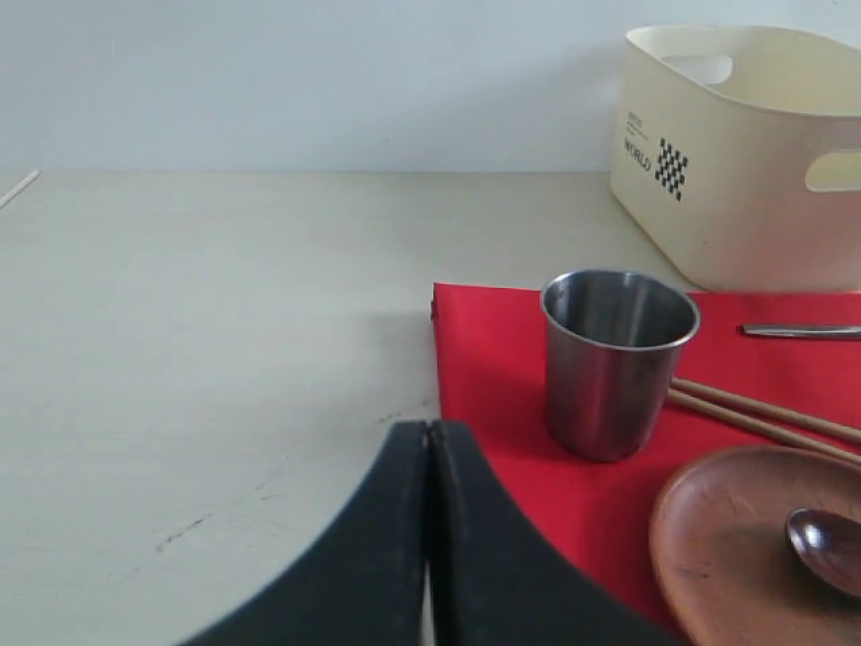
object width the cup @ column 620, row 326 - 6.0 cm
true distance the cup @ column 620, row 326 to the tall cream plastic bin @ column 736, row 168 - 15.6 cm
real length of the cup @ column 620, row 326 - 9.7 cm
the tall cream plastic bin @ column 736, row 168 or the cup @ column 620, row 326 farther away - the tall cream plastic bin
